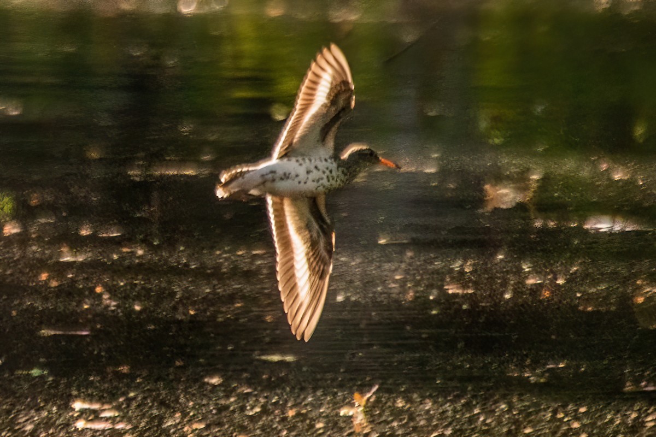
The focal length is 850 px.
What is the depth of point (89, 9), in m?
1.116
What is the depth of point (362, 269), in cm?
117.2
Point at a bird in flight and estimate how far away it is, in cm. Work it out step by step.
Position in the image: (305, 185)
Opposite edges: (292, 332), (331, 43)
Size in the image = sqrt((331 - 292)^2 + (332 - 43)^2) = 292 px
Real size ≈ 34.5 cm
Distance from the camera = focal length * real size / size in the image = 850 * 34.5 / 292 = 100.4 cm
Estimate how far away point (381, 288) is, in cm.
117.5
